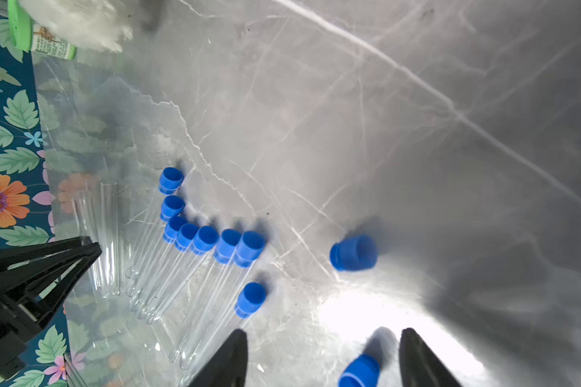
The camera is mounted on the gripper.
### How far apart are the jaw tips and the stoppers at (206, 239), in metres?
0.121 metres

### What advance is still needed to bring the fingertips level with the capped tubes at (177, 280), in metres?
0.116 metres

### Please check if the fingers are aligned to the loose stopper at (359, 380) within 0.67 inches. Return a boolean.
false

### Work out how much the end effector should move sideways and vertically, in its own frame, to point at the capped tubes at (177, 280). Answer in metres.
left by 0.132 metres, down by 0.080 metres

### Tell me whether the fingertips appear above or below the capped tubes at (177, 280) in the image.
below

